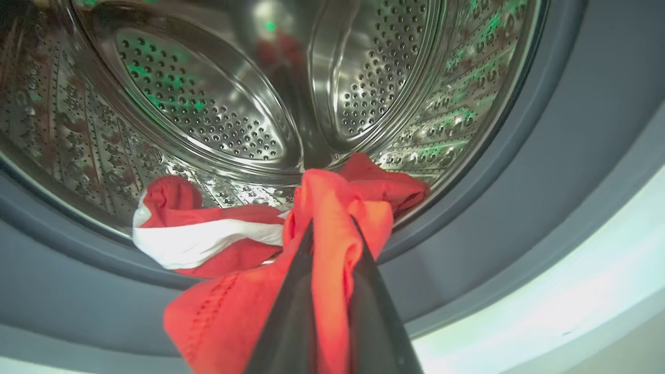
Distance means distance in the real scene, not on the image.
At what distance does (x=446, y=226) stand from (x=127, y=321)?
0.207m

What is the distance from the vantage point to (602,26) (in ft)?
0.258

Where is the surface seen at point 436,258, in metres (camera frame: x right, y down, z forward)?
(0.062, 0.034, 0.152)

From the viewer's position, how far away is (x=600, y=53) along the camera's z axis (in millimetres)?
82

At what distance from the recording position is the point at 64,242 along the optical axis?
15.6cm

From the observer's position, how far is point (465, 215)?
14.6 cm

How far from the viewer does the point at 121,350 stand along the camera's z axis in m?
0.144

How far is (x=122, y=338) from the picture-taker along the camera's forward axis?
14.8 centimetres

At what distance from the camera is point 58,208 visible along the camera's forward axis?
163 millimetres

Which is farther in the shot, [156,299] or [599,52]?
[156,299]

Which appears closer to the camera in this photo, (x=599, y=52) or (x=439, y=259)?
(x=599, y=52)

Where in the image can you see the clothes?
[217, 312]

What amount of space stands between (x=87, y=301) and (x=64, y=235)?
0.048 meters

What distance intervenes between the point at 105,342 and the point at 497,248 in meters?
0.226

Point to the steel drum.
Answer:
(208,120)

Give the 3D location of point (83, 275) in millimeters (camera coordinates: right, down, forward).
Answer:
(-159, 47, 154)

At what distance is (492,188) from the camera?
135mm

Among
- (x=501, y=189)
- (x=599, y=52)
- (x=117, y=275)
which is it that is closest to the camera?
(x=599, y=52)
